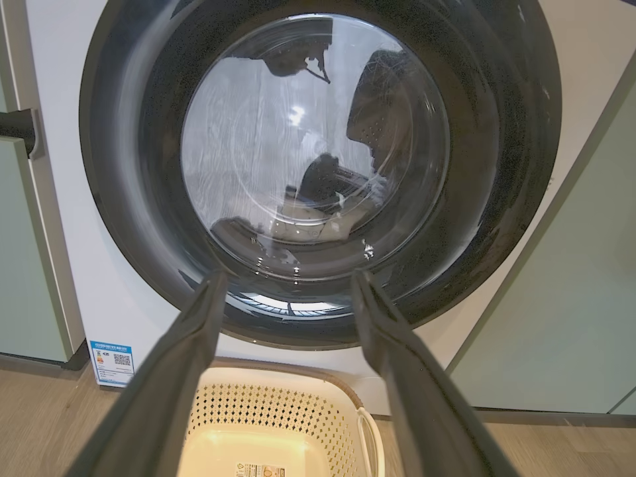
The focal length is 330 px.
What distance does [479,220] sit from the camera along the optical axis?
0.37m

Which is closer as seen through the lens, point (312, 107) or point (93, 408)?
point (312, 107)

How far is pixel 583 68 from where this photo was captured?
319mm

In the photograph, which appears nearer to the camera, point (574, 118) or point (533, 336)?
point (574, 118)

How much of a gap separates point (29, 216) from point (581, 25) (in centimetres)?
62.5

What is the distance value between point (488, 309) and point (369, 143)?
0.32 m

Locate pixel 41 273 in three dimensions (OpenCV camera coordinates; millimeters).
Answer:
(-383, 50, 410)

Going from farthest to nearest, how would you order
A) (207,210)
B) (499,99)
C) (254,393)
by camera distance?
1. (254,393)
2. (207,210)
3. (499,99)

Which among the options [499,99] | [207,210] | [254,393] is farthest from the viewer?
[254,393]

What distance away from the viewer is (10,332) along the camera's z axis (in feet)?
1.52

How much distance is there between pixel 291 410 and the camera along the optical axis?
0.56 meters

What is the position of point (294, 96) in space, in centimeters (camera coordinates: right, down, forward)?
(-2.5, -14.8, 33.2)

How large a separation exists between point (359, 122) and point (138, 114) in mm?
226

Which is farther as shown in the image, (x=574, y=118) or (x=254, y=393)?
(x=254, y=393)

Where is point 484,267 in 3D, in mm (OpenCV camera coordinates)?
(193, 34, 393)

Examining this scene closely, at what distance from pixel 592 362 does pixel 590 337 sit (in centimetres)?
7.5

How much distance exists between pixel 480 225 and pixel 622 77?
7.82 inches

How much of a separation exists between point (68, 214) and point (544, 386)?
0.82m

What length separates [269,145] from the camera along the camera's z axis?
1.175 ft

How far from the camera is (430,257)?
40.1cm

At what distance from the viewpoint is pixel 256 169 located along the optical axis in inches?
14.67

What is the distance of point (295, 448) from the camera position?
56.1 centimetres

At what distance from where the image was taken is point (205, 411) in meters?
0.53
